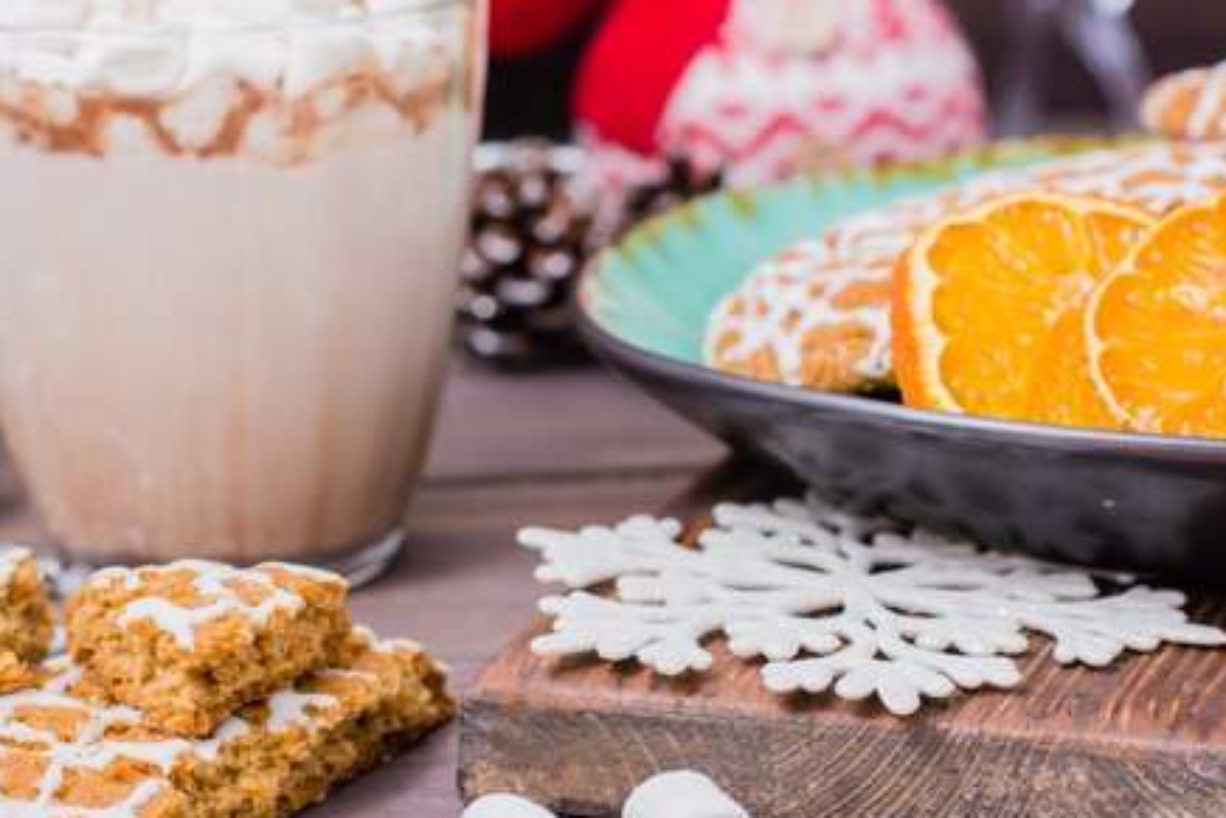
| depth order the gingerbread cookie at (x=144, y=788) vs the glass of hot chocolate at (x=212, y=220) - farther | glass of hot chocolate |
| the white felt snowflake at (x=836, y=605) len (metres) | 0.103 |
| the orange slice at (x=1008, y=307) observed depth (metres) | 0.543 |
